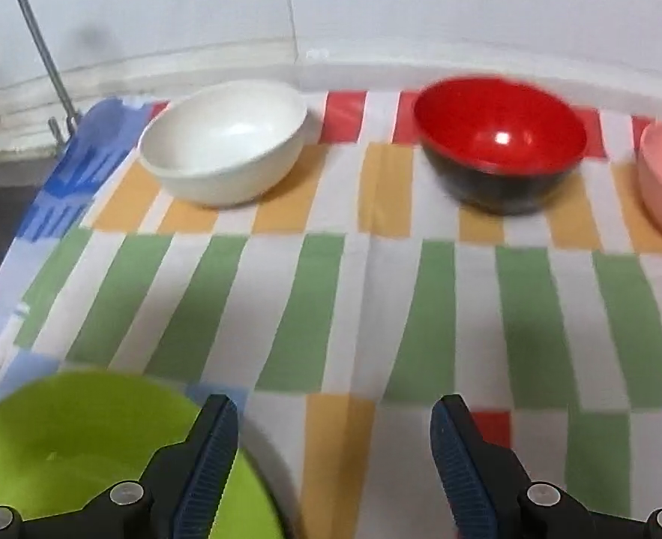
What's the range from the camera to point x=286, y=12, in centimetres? 38.1 cm.
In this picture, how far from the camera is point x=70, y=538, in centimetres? It's 6.3 cm away.
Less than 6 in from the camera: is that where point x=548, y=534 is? Yes.
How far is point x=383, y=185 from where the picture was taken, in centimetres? About 33.4 cm.
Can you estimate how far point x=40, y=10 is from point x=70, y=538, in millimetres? I get 564 mm.
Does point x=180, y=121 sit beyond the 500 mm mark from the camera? No.
